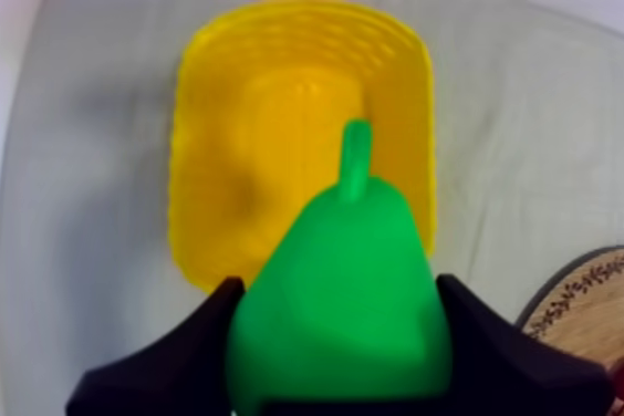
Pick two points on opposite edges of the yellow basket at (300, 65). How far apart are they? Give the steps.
Physical size ≈ 19.1 cm
Edge pixels: (172, 147), (433, 147)
Size in pixels = 433 - 172 = 261 px
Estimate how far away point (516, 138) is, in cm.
42.1
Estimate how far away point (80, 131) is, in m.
0.39
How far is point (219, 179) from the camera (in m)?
0.36
